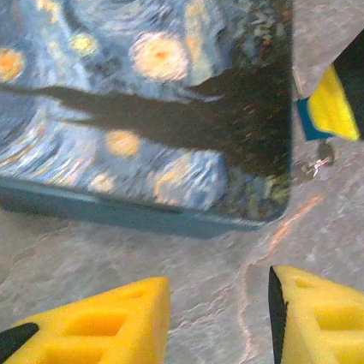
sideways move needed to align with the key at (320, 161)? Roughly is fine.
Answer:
right: 72mm
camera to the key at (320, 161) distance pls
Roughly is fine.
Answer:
238mm
